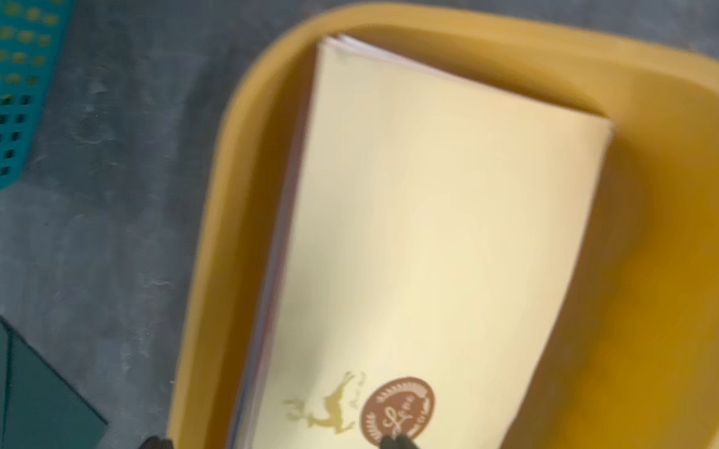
What's nearer the camera in this picture, the spot at pixel (226, 44) or the spot at pixel (526, 356)? Answer: The spot at pixel (526, 356)
If I'm looking through this camera, how far away is the spot at pixel (51, 395)? Answer: Around 23.5 centimetres
the camera and the spot at pixel (413, 364) less than 20 centimetres apart? Return a boolean. Answer: True
The spot at pixel (171, 90) or the spot at pixel (637, 160), farther from camera? Answer: The spot at pixel (171, 90)
